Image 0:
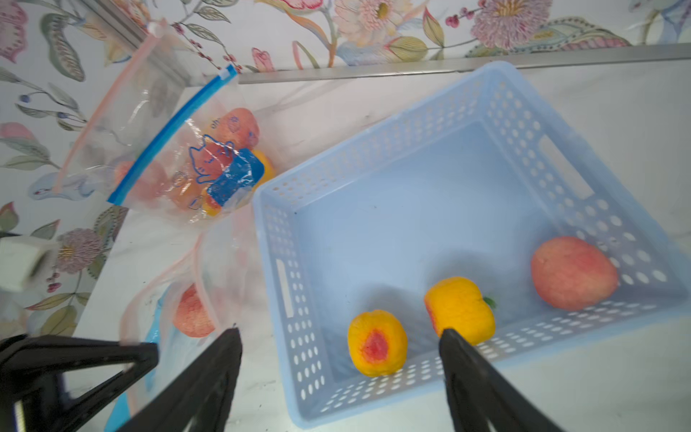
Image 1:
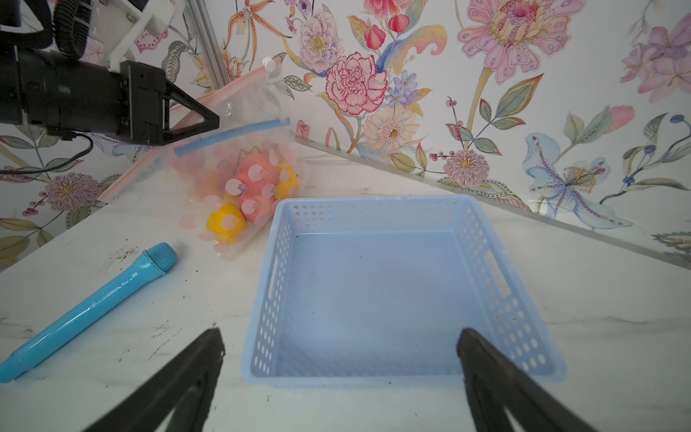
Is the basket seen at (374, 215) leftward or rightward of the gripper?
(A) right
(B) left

A

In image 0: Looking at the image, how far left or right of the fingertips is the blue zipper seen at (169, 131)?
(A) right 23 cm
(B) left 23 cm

B

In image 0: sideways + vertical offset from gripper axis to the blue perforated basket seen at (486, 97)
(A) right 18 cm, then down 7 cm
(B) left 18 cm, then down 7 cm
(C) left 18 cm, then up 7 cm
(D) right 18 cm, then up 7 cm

D

